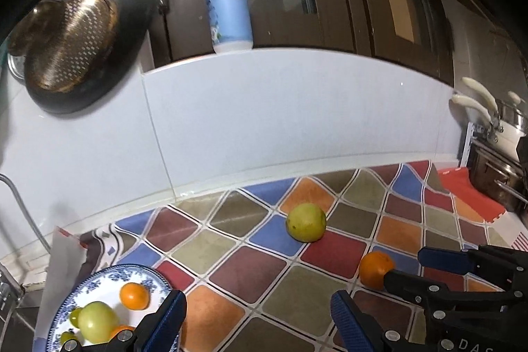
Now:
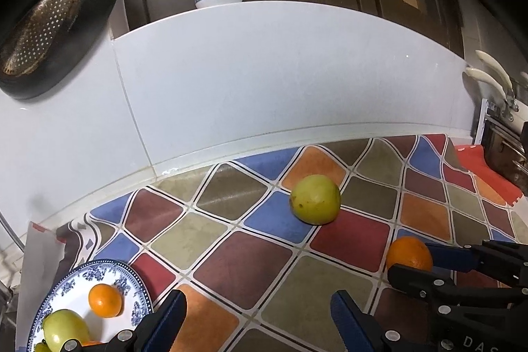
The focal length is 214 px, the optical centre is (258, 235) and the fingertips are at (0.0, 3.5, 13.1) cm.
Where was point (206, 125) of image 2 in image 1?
[220, 157]
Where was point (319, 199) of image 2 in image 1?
[308, 222]
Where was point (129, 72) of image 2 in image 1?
[156, 105]
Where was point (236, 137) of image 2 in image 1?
[244, 168]
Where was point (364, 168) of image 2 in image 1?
[350, 194]
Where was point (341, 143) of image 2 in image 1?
[331, 174]
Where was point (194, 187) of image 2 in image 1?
[208, 208]
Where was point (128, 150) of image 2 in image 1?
[152, 173]
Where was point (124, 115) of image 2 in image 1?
[150, 142]
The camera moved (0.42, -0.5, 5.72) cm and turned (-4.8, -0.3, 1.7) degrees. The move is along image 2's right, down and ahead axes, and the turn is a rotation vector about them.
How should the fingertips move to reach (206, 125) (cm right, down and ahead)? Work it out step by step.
In image 1: (220, 157)
Lens distortion: too large to triangulate
Estimated depth ≈ 22.8 cm
Right of the camera ≈ -6.3 cm
Down from the camera ≈ -13.3 cm
Offset = (right, down, depth) − fingertips = (-6.3, -13.3, 22.8) − (0.0, 3.5, 13.1) = (-6.3, -16.8, 9.7) cm
Between the fingers? no
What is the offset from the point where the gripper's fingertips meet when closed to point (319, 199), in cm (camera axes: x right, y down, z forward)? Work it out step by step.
In image 1: (308, 222)
Lens distortion: too large to triangulate
Estimated depth ≈ 18.1 cm
Right of the camera ≈ 5.4 cm
Down from the camera ≈ -3.2 cm
Offset = (right, down, depth) − fingertips = (5.4, -3.2, 18.1) − (0.0, 3.5, 13.1) = (5.4, -6.7, 5.0) cm
Between the fingers? no
